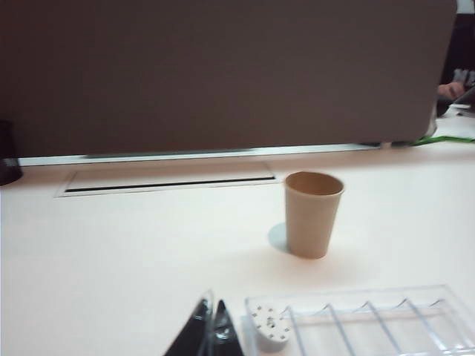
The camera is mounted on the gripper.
Tell me if the tan paper cup would slide into a 4.4 centimeters opening without touching the sides. Answer yes or no.
Answer:
No.
how long is the thing, the tan paper cup
I need it in centimetres. Roughly is fine.
Answer:
Approximately 11 centimeters.
How much distance separates the camera from the tan paper cup (centimetres)? Roughly is fine.
Answer:
Approximately 40 centimeters.
